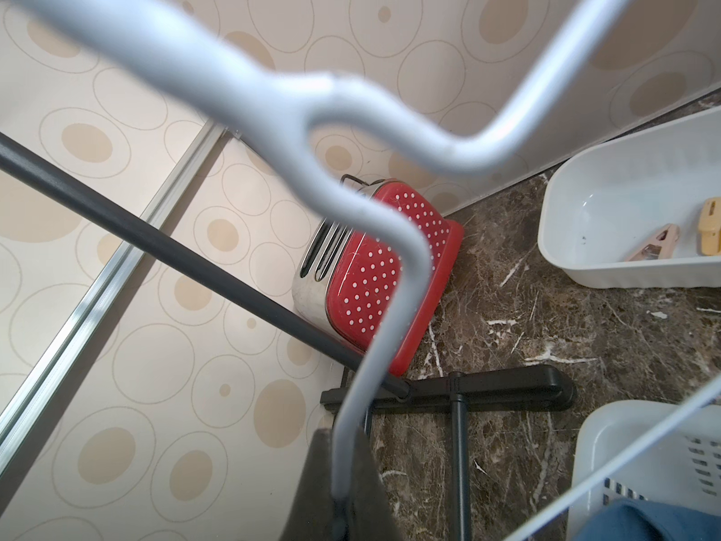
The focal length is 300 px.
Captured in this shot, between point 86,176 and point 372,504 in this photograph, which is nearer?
point 372,504

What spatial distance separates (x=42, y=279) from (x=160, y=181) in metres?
0.210

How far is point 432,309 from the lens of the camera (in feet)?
1.671

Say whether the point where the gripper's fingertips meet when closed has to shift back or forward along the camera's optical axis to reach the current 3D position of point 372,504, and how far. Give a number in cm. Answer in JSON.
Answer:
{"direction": "back", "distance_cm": 3.1}

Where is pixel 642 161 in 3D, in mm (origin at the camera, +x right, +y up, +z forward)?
(325, 119, 376)

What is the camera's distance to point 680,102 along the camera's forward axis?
462 millimetres

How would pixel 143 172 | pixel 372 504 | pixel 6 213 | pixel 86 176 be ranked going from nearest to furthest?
1. pixel 372 504
2. pixel 6 213
3. pixel 86 176
4. pixel 143 172

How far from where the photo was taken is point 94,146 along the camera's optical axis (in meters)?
0.423

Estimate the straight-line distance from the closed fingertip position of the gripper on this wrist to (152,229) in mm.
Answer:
249

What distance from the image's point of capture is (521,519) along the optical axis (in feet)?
1.038

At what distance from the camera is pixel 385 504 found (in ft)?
0.213

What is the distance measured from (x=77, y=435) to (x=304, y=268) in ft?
1.169

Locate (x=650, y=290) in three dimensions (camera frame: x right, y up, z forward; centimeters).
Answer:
(30.1, -1.9, 33.9)

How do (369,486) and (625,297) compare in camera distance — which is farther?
(625,297)

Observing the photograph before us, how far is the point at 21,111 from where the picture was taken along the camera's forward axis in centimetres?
36.9

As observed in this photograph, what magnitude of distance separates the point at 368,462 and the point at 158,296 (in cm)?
47.9

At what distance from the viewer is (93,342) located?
1.218 feet

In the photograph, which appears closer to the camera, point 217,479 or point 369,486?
point 369,486

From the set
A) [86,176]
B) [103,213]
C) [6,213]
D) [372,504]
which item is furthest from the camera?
[86,176]

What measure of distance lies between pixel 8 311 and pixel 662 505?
64.1cm

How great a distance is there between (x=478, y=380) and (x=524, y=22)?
444 millimetres

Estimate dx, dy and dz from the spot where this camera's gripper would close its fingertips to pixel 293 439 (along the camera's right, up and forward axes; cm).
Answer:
(-11.6, -23.4, 44.3)

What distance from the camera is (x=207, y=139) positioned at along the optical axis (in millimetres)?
536

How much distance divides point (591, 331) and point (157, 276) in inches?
22.80

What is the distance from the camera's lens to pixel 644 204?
0.380 metres

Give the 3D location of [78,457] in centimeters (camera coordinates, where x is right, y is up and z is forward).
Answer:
(-33.9, -21.0, 33.7)

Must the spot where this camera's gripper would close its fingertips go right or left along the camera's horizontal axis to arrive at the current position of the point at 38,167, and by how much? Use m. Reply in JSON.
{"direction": "left", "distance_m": 0.228}
